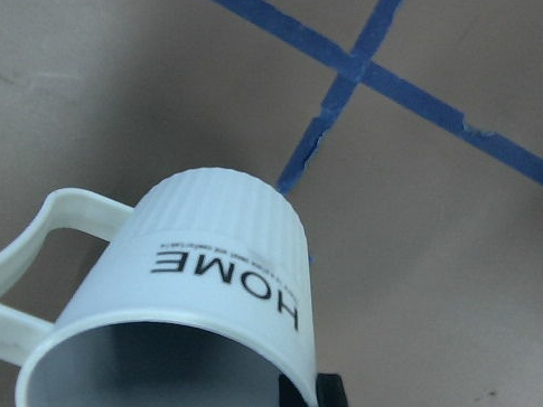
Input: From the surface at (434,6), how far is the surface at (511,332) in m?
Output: around 0.162 meters
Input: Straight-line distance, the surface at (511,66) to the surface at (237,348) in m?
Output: around 0.167 meters
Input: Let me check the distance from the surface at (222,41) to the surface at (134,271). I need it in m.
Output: around 0.119 meters
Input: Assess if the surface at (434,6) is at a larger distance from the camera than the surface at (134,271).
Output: yes
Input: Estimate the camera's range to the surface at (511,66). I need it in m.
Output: around 0.226 meters
